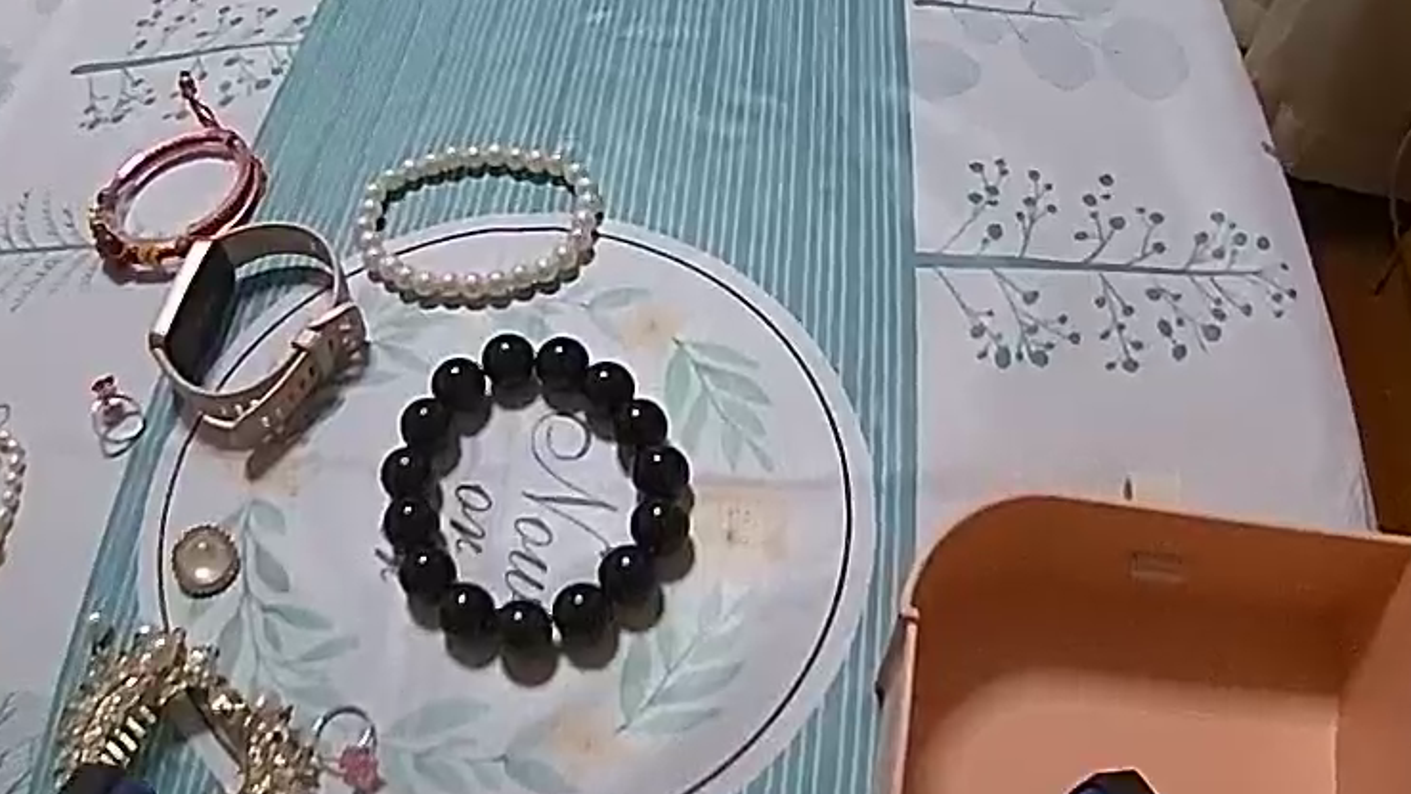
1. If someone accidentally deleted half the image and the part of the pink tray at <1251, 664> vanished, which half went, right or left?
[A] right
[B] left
A
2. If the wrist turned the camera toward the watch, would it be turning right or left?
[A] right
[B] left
B
